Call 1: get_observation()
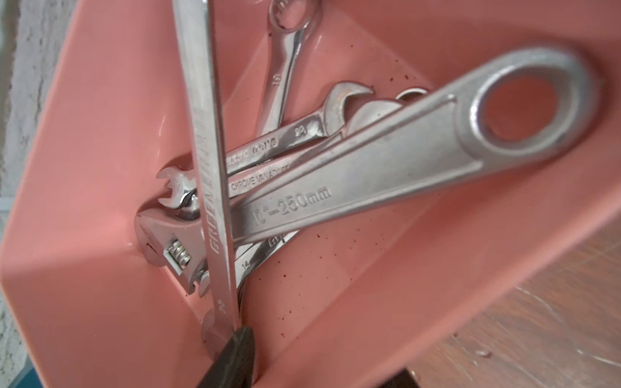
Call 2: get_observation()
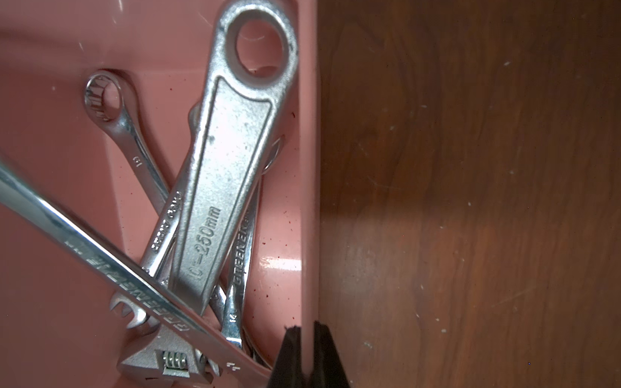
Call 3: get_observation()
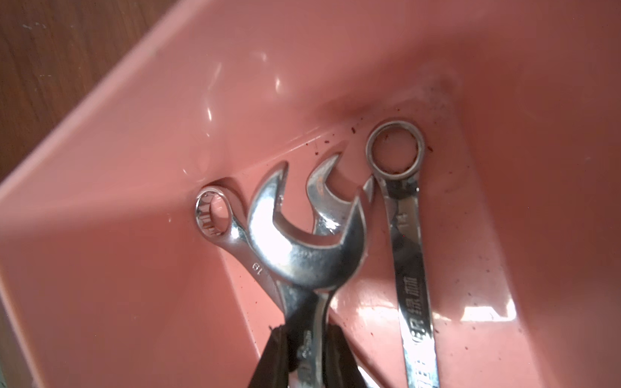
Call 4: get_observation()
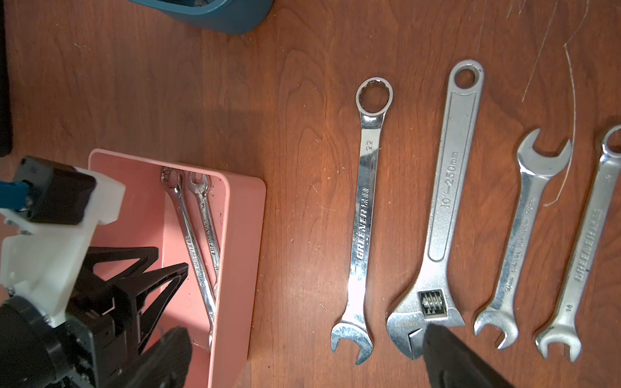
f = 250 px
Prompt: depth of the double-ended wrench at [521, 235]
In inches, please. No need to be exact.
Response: I'd estimate 8 inches.

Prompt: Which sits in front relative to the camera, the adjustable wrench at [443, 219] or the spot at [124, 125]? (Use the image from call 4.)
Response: It looks like the adjustable wrench at [443, 219] is nearer.

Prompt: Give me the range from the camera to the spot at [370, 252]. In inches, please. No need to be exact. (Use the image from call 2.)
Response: Maybe 6 inches.

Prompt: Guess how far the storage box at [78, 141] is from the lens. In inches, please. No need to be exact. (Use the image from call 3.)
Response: 3 inches, roughly.

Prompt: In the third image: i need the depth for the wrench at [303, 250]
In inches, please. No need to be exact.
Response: Around 3 inches.

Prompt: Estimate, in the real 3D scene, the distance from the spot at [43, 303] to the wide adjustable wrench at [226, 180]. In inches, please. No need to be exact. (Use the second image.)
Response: Best guess: 5 inches.

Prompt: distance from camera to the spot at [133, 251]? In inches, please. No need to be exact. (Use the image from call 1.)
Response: Maybe 8 inches.

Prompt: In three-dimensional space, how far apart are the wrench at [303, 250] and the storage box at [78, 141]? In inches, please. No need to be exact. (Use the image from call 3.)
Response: They're about 3 inches apart.

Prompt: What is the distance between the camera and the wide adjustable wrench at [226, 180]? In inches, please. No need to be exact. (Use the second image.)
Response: Depth: 4 inches.

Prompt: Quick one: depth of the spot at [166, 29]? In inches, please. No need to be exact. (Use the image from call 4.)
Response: 12 inches from the camera.

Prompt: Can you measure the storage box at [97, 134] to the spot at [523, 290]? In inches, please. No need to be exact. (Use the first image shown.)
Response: About 9 inches apart.

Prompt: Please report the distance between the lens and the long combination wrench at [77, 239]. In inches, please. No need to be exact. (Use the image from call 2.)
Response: Estimated at 4 inches.

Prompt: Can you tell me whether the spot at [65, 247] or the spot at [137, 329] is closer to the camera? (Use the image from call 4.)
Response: the spot at [65, 247]

